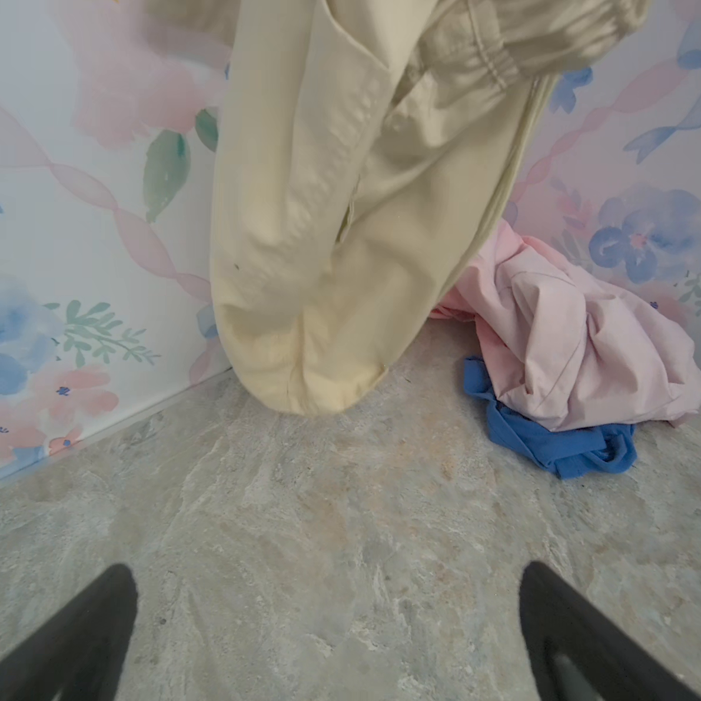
(1) Which direction, left or right, aligns the end effector with the blue cloth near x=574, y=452?
A) right
B) left
Solution: A
(2) what depth is the blue cloth at
A) 176 cm
B) 88 cm
C) 43 cm
Solution: C
